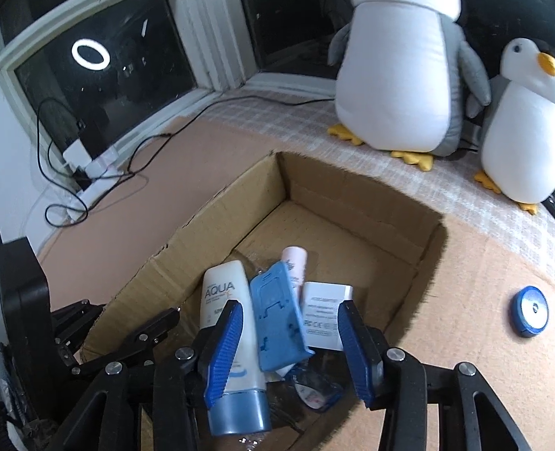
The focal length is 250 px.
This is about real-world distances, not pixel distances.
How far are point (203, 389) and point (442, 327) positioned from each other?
18.6 centimetres

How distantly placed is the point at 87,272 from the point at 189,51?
50.8cm

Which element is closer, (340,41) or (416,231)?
(416,231)

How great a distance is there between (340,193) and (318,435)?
0.182 meters

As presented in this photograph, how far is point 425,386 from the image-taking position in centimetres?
5.2

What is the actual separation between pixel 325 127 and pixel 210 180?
0.610 feet

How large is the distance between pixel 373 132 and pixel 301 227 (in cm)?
15.5

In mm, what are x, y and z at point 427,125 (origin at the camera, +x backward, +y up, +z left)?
(-229, 117, -167)

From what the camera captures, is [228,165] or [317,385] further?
[228,165]

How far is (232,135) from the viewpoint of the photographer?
381 mm

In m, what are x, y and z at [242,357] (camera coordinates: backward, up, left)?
(-0.144, -0.085, 0.024)

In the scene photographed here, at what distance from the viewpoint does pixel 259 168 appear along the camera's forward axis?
221 millimetres

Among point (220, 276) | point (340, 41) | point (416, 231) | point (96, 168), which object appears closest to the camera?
point (416, 231)

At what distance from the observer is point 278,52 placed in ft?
1.489

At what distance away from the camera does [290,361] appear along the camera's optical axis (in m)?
0.136

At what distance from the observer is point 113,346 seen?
164mm

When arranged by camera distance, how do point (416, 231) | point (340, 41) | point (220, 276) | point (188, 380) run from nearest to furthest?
point (188, 380), point (416, 231), point (220, 276), point (340, 41)

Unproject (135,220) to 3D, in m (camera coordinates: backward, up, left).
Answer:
(-0.307, 0.010, 0.198)

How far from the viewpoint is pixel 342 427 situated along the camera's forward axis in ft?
0.278

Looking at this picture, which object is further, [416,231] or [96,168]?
[96,168]

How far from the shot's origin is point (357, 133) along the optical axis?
0.971 ft

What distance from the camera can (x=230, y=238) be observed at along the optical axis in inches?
9.06

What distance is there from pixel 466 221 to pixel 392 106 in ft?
0.491
